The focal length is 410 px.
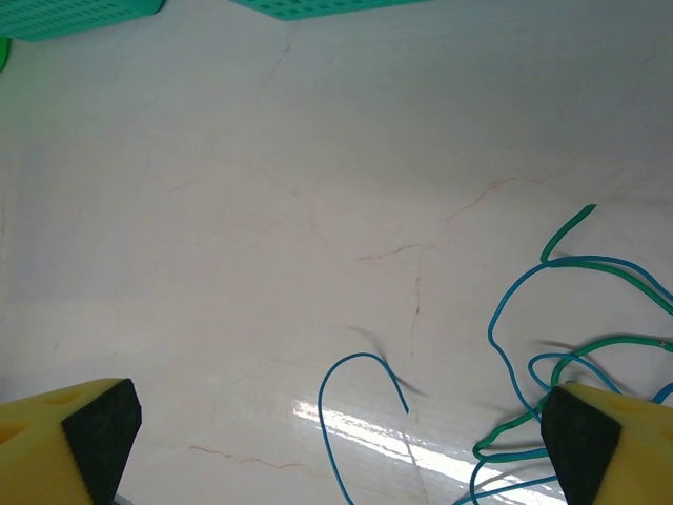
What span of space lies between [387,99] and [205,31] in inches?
6.50

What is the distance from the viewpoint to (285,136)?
0.879 feet

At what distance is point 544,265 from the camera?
194mm

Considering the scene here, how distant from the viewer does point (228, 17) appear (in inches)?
11.65

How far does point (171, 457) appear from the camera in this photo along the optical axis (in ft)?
0.999

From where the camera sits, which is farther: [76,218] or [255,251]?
[76,218]

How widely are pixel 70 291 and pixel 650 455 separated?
0.425 m

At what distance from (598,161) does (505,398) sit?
0.389ft

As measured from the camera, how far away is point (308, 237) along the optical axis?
0.257m

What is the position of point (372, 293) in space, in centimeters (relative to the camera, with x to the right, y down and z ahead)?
(2.2, 2.3, 23.5)

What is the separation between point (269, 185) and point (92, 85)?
0.757ft

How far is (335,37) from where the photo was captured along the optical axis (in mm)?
253

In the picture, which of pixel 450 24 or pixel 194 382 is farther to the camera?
pixel 194 382

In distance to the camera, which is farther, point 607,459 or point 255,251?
point 255,251

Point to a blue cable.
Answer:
[320, 405]

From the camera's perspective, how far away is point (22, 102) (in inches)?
16.91

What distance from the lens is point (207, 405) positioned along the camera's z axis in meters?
0.290

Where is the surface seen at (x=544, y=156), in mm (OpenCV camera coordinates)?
(100, -46, 196)
